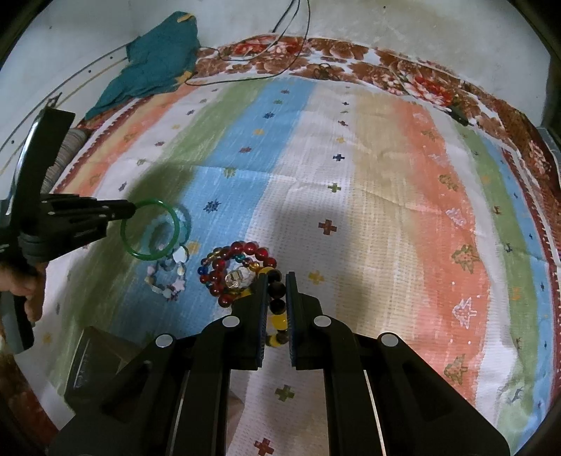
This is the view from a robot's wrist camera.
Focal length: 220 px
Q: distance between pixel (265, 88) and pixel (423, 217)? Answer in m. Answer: 0.452 m
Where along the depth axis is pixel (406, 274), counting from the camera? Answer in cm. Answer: 19.6 cm
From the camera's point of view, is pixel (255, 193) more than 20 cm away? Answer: yep
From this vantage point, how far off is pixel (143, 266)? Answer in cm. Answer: 21.5 cm
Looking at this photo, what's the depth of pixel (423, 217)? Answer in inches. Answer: 9.1 in
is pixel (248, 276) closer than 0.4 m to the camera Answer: yep
